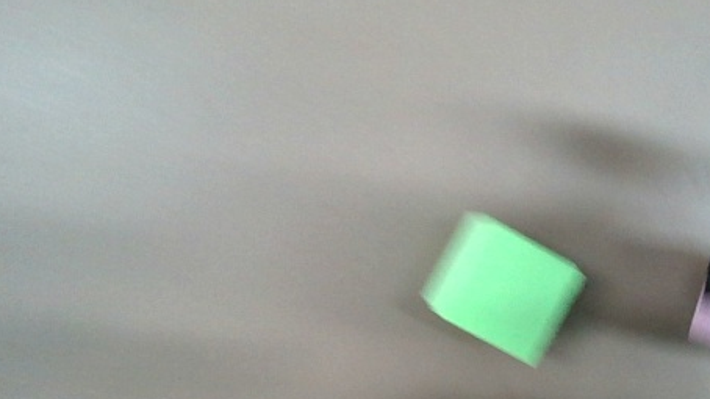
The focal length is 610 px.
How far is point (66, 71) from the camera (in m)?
0.360
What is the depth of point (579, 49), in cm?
38.1
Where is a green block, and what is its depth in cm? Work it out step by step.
Pixel: (499, 287)
Endpoints: (476, 335), (529, 239)
Span in the image = sqrt((529 - 476)^2 + (335 - 239)^2) = 110 px
Real span: about 5.9 cm
Depth = focal length * real span / span in the image = 610 * 5.9 / 110 = 32.7 cm
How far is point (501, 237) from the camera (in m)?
0.318
